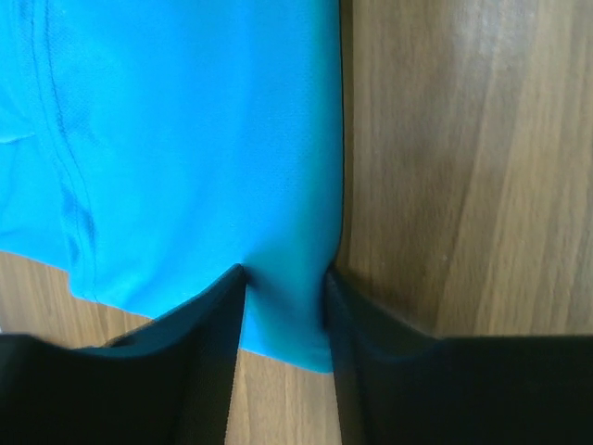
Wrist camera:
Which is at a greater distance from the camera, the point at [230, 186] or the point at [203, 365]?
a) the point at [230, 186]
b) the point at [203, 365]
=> a
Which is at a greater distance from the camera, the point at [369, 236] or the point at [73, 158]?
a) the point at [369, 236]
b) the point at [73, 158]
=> b
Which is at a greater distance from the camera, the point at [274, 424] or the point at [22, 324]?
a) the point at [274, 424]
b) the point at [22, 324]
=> b
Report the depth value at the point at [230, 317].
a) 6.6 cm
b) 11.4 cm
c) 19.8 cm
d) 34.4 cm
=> b
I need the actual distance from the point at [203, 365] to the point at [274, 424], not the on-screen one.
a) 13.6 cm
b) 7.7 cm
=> a
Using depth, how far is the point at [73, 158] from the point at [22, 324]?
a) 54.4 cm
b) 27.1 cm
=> b
